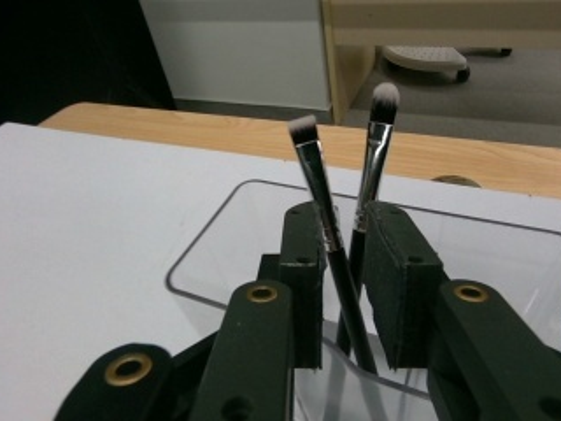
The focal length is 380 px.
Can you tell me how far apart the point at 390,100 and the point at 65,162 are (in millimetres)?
395

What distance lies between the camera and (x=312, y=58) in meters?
1.367

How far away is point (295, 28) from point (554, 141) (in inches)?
38.06

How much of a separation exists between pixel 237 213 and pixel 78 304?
171mm

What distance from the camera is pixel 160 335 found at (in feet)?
0.781

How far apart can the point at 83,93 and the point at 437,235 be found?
1562 mm

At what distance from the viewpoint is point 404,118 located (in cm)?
147.3

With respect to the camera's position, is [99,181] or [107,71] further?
[107,71]

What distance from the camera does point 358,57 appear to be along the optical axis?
1.583m

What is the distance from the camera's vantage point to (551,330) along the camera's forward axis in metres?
0.117

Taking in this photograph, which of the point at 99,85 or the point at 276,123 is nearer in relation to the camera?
the point at 276,123

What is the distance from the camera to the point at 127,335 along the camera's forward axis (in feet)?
0.797

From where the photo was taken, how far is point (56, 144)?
1.485 feet

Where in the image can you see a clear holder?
[502,239]

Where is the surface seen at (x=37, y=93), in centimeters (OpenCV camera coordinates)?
(-78.8, -38.1, 129.9)

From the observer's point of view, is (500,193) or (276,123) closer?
(500,193)

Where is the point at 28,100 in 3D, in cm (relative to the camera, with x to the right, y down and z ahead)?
(-80.4, -35.2, 128.0)

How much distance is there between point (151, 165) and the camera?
1.259 feet
